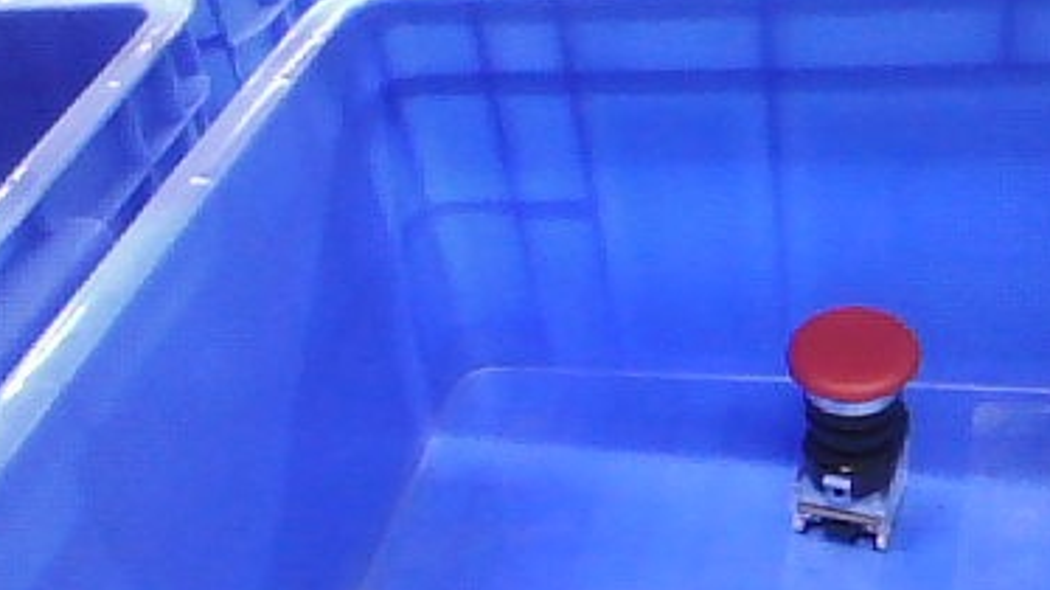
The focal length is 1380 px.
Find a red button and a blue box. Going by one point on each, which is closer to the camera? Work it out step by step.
Red button: at (857, 355), depth: about 40.8 cm
Blue box: at (419, 391), depth: about 51.2 cm
Comparison: 40.8 < 51.2
Closer: red button
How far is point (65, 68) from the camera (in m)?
0.492
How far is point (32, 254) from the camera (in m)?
0.387
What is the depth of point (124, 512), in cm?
33.7
